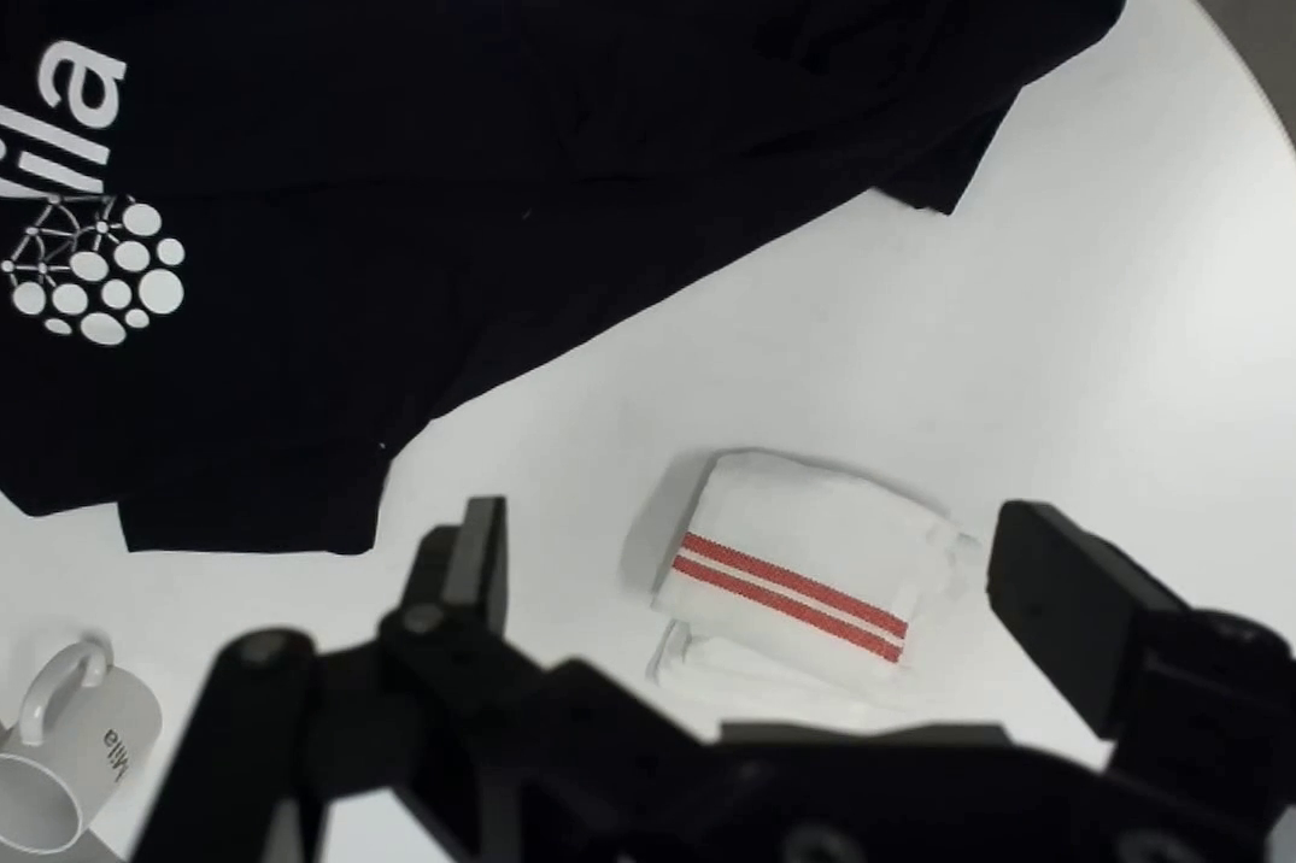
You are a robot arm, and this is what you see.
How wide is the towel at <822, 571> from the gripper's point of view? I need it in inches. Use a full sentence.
The real width of the towel at <822, 571> is roughly 7.2 in.

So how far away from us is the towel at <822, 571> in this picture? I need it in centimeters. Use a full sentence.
The camera sees the towel at <822, 571> at a depth of 51.8 cm.

